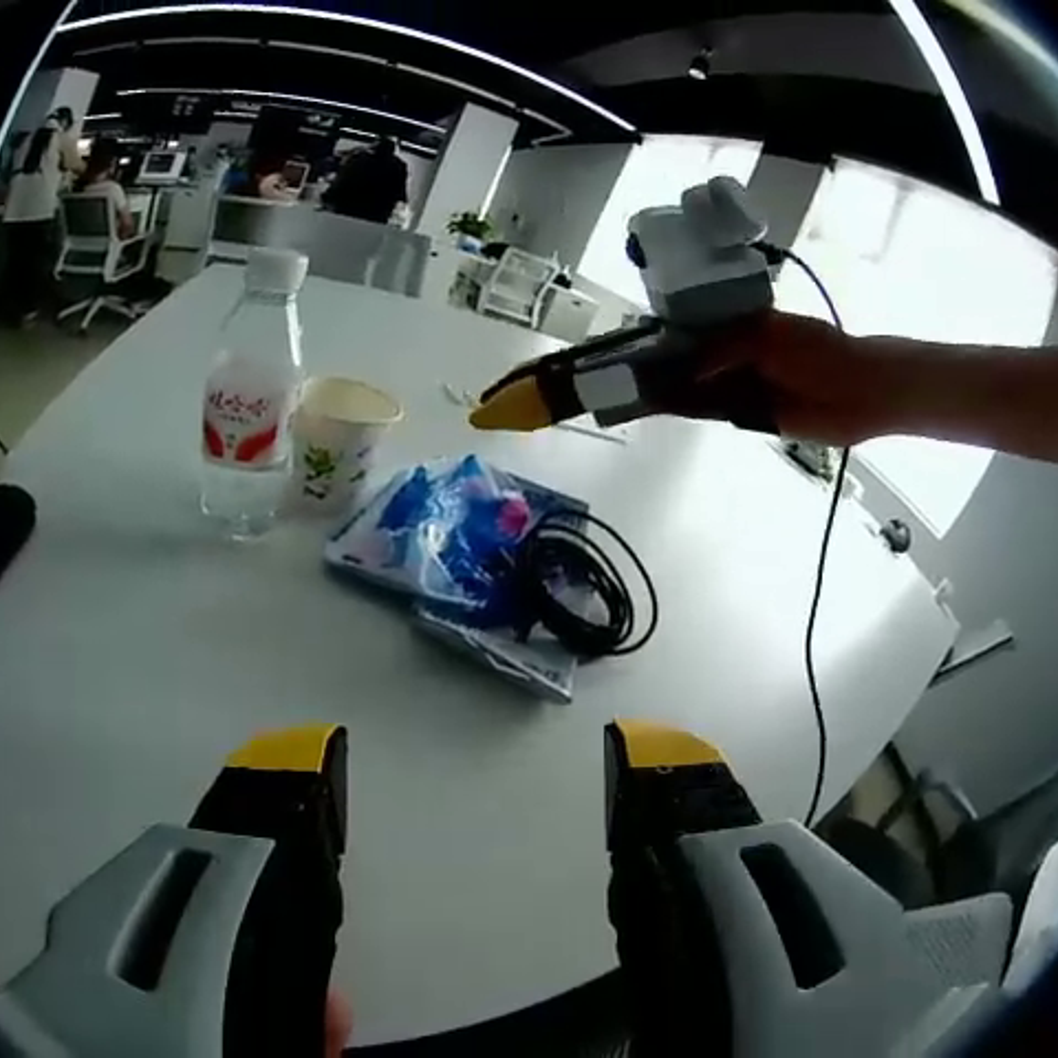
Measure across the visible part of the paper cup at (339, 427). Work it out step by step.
Actual span ≈ 9.8 cm
Edge pixels: (300, 507), (362, 383)
Span in pixels = √((362 - 300)² + (507 - 383)²) = 139 px
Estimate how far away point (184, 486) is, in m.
0.284
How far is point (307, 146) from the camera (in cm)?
221.9
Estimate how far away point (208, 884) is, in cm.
4.4
